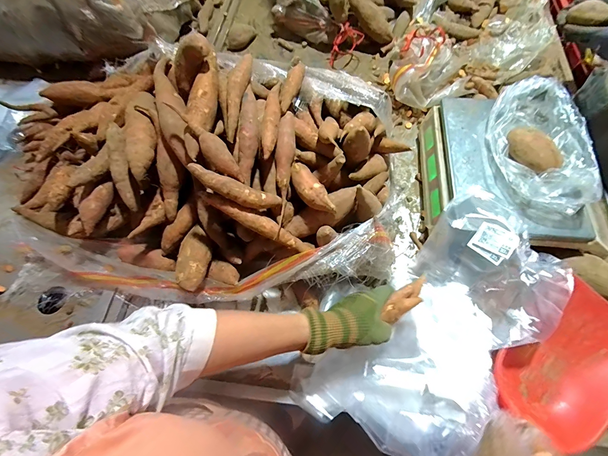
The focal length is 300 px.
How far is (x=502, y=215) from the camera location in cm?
48.1

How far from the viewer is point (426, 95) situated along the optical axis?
73.6 cm

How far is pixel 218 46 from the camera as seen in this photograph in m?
0.855

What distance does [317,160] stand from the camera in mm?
500

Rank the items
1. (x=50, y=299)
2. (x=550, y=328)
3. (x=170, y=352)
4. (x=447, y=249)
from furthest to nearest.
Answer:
(x=50, y=299) > (x=447, y=249) > (x=550, y=328) > (x=170, y=352)

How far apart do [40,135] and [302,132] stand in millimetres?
566

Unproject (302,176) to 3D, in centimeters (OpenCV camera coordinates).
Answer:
(-0.1, -8.1, 46.7)

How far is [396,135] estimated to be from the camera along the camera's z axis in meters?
0.724

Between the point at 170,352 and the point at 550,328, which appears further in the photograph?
the point at 550,328

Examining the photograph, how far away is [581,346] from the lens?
0.467 metres

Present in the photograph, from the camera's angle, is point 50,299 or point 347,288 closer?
point 347,288

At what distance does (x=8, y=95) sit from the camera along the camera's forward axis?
2.397ft

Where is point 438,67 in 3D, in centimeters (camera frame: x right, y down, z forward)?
(32.7, -38.8, 70.8)

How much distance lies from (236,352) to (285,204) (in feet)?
0.753

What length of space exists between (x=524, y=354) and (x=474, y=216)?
0.239 m

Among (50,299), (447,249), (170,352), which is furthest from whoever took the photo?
(50,299)

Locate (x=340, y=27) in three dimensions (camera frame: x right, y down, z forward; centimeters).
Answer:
(9.9, -53.7, 79.5)

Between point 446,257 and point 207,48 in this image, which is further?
point 446,257

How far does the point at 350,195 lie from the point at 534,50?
2.209ft

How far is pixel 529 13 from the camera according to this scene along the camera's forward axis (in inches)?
31.27

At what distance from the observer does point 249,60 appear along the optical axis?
0.505 metres

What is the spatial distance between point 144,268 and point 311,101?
429 millimetres

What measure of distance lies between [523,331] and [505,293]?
60 mm
